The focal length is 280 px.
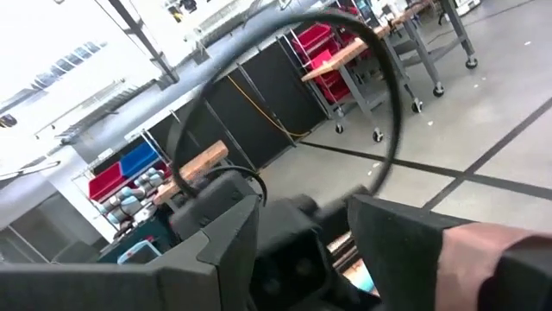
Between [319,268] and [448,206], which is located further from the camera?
[448,206]

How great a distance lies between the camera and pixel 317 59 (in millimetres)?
3905

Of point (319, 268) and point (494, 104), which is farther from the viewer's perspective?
point (494, 104)

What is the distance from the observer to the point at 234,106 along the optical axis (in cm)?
486.7

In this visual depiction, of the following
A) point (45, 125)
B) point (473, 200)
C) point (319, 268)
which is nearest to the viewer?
point (319, 268)

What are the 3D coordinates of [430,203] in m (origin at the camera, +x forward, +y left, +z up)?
(1.862, -1.029, -0.306)

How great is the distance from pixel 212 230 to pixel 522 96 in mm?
2989

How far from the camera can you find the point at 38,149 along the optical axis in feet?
14.174

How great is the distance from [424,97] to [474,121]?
3.684 ft

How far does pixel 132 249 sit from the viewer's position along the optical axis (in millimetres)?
2325

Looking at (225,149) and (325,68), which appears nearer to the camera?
(225,149)

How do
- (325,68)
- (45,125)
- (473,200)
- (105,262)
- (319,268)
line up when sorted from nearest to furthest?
(319,268), (473,200), (105,262), (325,68), (45,125)

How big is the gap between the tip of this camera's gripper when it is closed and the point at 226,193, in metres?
0.103

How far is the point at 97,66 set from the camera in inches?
147.85

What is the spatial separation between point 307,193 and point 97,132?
365.3 centimetres

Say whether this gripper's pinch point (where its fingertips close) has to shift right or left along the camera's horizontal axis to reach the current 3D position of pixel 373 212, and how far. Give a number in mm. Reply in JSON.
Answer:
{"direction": "right", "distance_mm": 20}

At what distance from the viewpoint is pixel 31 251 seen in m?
4.423

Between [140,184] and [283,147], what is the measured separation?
8.589 feet

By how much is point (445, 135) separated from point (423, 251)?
9.172 ft

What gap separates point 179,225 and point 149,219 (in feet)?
8.038

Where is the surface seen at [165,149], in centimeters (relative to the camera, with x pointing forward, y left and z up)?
(475.7, 191.5, 13.3)

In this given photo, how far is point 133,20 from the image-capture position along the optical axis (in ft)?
8.218

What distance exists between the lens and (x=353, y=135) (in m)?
3.835

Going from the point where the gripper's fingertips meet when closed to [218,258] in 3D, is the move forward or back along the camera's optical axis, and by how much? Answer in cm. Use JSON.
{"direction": "back", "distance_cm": 4.9}

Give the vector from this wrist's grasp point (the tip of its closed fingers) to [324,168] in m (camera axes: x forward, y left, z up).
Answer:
(3.392, -0.581, -0.121)

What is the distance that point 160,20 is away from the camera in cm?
405.1

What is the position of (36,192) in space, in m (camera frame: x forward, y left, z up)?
(4.444, 3.871, -0.554)
